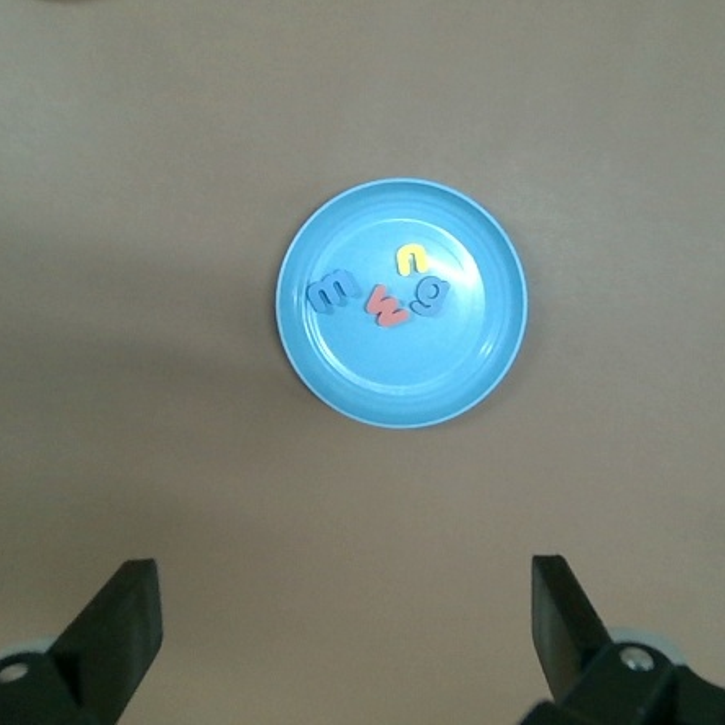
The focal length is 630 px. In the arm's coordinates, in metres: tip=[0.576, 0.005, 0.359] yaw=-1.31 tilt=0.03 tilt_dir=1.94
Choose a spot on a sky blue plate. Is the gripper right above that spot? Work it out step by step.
Sky blue plate: pixel (405, 337)
Where the gripper would land: (386, 356)
Gap right in the image ~ 0.016 m
Gap up in the image ~ 0.016 m
Image right, in the arm's axes = (cos(yaw), sin(yaw)) = (cos(-1.31), sin(-1.31)) = (0.258, -0.966)
Image up, in the arm's axes = (-sin(yaw), cos(yaw)) = (0.966, 0.258)
Move = gap right * image right + gap up * image up = 0.016 * (0.258, -0.966) + 0.016 * (0.966, 0.258) = (0.020, -0.011) m
Target = tip + move = (0.576, 0.005) + (0.020, -0.011) = (0.596, -0.006) m
Distance to move = sqrt(0.020**2 + (-0.011)**2) = 0.023 m
Lined up (within 0.02 m)? 0.023 >= 0.02, so no
